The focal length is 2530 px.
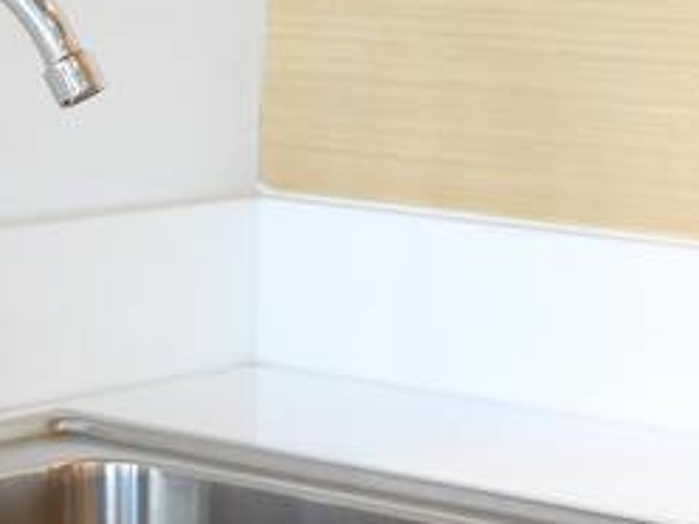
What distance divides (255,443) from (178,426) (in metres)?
0.08

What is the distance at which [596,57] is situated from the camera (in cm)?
183

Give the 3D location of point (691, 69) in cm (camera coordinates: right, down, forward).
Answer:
(24, -13, 178)

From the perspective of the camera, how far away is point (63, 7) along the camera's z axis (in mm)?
1835

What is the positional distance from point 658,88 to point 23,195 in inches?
18.0

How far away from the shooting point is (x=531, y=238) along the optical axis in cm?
187

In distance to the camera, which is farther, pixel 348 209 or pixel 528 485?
pixel 348 209

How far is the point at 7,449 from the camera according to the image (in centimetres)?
170

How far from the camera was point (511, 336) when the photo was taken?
6.17ft

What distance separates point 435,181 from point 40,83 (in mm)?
311

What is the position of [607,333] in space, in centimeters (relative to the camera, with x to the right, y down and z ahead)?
(18, 5, 183)

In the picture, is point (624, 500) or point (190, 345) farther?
point (190, 345)

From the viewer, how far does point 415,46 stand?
193 centimetres

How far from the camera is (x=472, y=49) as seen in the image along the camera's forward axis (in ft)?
6.24

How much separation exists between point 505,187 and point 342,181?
0.50ft

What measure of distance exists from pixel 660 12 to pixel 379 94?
25 centimetres

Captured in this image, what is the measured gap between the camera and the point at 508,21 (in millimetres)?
1877

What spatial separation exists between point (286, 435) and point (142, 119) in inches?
11.9

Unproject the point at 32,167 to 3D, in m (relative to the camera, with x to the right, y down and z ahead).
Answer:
(-0.23, -0.07, 1.83)

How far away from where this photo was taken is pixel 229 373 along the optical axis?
1.99 metres
